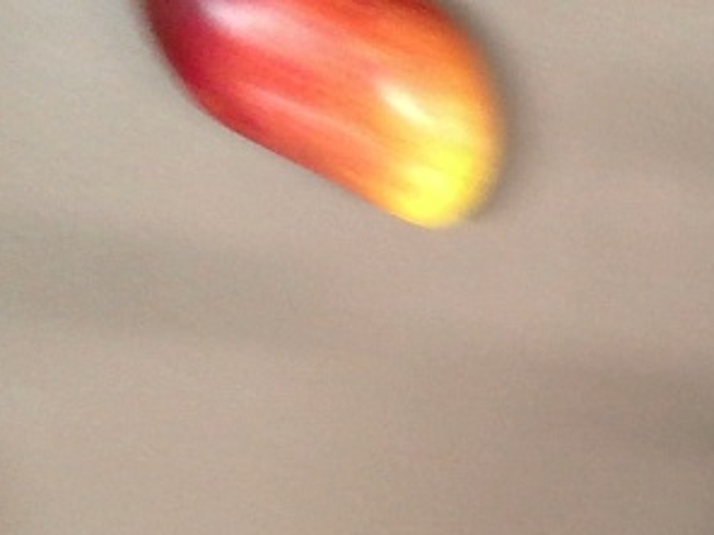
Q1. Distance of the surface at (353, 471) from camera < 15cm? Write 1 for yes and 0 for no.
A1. 0

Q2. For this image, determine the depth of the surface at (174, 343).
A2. Around 35.0cm.

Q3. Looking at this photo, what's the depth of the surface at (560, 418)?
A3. Around 33.1cm.

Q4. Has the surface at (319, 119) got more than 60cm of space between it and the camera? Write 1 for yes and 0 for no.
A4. 0

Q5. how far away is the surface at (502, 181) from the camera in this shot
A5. Around 31.5cm.

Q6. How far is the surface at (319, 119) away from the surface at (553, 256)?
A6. Around 9.9cm.

